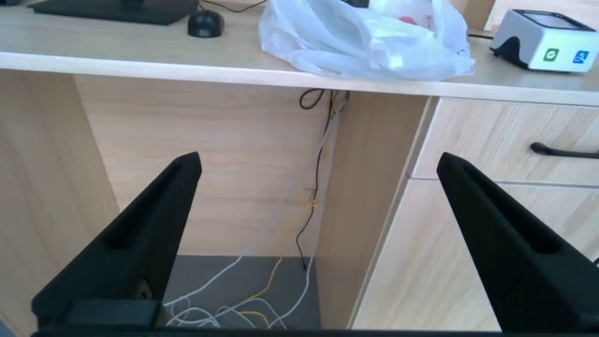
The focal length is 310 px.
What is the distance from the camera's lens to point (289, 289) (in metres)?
1.118

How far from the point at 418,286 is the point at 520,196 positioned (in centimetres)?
25.9

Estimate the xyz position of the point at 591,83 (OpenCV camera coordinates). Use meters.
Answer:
(0.415, -0.125, 0.424)

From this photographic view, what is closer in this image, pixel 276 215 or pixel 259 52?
pixel 259 52

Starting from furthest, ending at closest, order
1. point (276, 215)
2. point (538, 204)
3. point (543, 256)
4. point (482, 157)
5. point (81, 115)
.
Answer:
point (276, 215) > point (81, 115) > point (538, 204) > point (482, 157) > point (543, 256)

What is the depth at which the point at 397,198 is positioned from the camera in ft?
1.625

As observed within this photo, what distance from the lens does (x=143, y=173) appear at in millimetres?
980

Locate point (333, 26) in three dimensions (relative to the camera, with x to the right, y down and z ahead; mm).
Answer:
(40, -155, 323)

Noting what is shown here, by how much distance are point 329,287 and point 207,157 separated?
55.2cm

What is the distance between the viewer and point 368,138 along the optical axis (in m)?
0.636

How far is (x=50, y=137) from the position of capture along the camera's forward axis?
732 mm

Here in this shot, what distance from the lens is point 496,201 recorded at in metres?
0.102

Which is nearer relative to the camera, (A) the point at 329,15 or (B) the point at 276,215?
(A) the point at 329,15

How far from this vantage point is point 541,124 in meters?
0.411

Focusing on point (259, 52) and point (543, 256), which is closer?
point (543, 256)

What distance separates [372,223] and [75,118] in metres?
0.800

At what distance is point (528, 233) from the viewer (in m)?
0.090

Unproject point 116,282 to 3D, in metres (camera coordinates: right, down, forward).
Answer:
(-0.041, 0.025, 0.071)

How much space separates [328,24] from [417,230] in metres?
0.368

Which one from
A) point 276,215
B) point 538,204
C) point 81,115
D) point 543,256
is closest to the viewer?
point 543,256

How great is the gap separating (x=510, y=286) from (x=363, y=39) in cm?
25.0

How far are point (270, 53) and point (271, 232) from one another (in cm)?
84.4

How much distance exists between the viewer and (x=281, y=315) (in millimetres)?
1057
